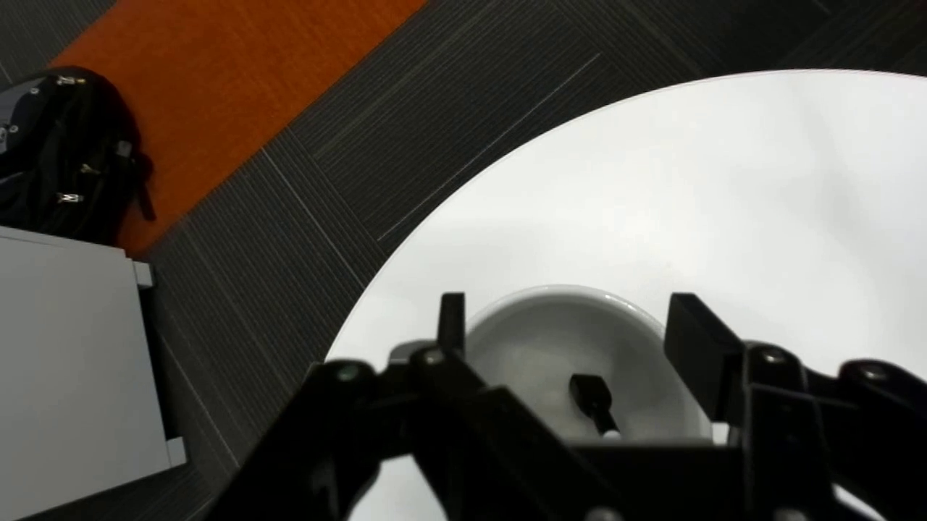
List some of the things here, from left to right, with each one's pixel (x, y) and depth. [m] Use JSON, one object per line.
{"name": "black backpack", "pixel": [72, 164], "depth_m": 1.110}
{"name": "white cabinet", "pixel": [80, 417], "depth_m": 0.891}
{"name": "white bowl", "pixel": [531, 341], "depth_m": 0.288}

